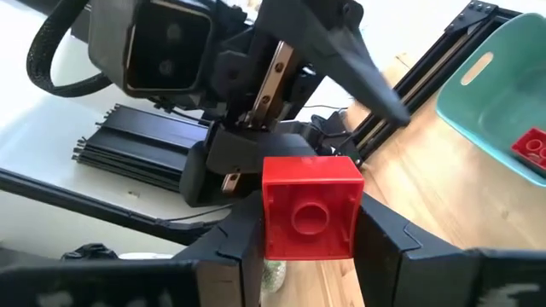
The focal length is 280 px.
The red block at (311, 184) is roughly 3.0 centimeters across.
